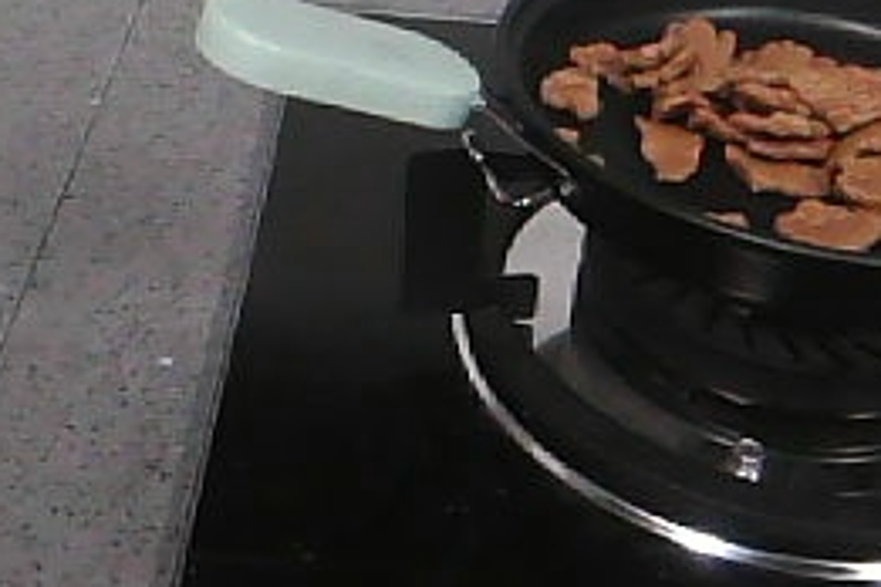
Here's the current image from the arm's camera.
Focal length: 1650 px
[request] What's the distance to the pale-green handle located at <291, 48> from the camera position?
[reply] approximately 34.1 cm
